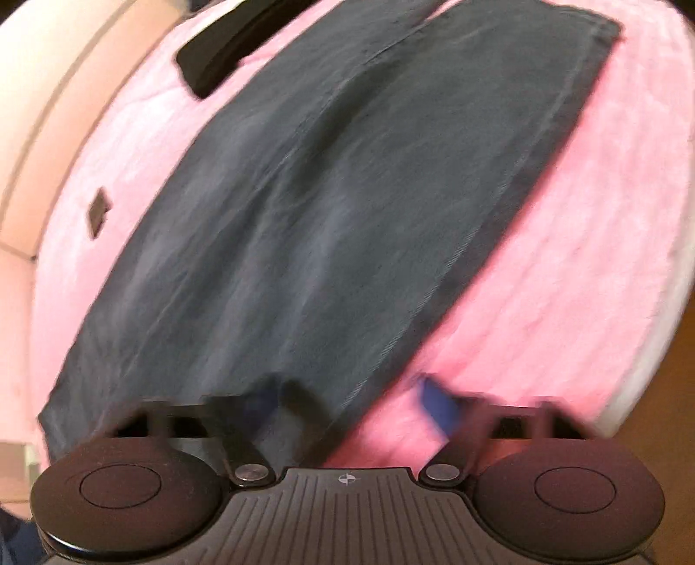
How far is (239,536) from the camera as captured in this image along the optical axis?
4.0 centimetres

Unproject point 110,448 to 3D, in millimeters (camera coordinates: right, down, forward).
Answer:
(-56, 34, 54)

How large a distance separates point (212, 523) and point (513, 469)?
0.06 m

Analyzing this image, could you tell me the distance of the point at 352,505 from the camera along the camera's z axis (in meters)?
0.05

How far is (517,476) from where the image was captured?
5.2 centimetres

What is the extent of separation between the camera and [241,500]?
0.05 meters

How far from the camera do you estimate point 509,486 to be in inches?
1.96

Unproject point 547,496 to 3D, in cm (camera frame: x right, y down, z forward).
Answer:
(3.7, 3.7, 4.5)

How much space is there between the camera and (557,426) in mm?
73

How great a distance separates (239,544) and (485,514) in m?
0.04

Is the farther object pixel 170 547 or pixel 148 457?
pixel 148 457

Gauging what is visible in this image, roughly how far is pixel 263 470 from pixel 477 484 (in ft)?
0.14

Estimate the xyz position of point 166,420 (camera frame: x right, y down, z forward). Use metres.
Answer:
(-0.051, 0.033, 0.075)

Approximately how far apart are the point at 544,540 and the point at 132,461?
3.15 inches

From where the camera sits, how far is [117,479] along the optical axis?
45 millimetres

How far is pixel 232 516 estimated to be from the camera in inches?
1.77

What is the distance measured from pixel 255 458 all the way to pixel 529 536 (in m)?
0.06

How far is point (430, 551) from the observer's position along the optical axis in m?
0.04

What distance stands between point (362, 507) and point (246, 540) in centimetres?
2.1
